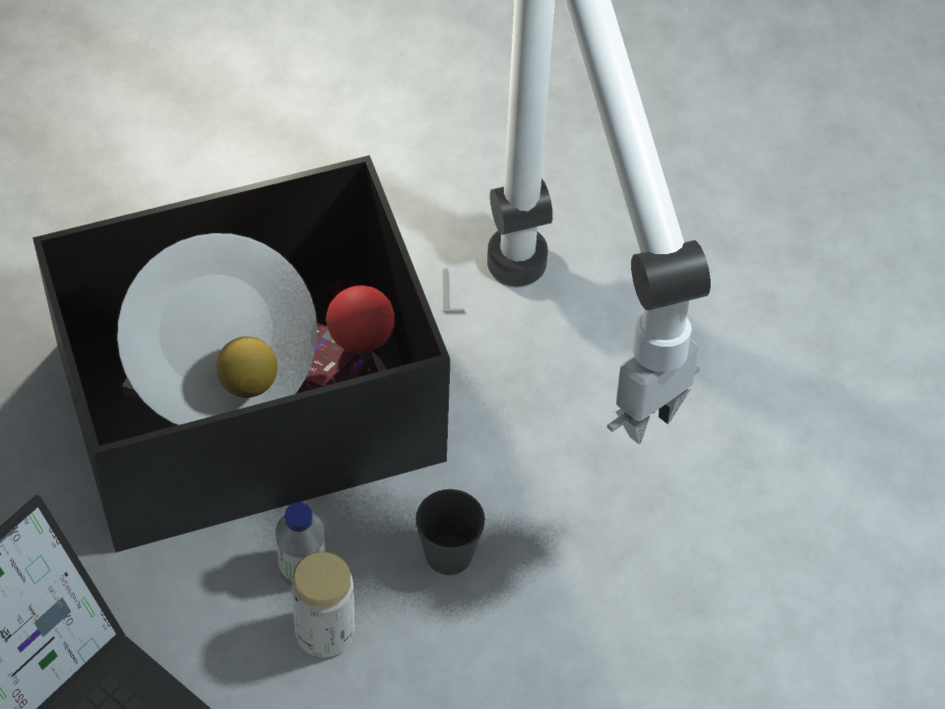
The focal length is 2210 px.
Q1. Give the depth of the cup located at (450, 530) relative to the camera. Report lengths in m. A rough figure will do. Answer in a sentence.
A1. The distance from the camera to the cup located at (450, 530) comes out to 2.5 meters.

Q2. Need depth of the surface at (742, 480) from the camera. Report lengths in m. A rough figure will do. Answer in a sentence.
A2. The scene depth at the surface at (742, 480) is 2.6 meters.

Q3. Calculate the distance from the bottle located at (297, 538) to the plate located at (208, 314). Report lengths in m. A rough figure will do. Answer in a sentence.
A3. The bottle located at (297, 538) and the plate located at (208, 314) sit about 0.3 meters from each other.

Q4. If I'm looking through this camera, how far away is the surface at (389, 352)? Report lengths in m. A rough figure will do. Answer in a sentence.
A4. The surface at (389, 352) has a depth from the camera of 2.7 meters.

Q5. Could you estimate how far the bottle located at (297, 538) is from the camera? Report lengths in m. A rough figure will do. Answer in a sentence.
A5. The bottle located at (297, 538) has a depth from the camera of 2.4 meters.

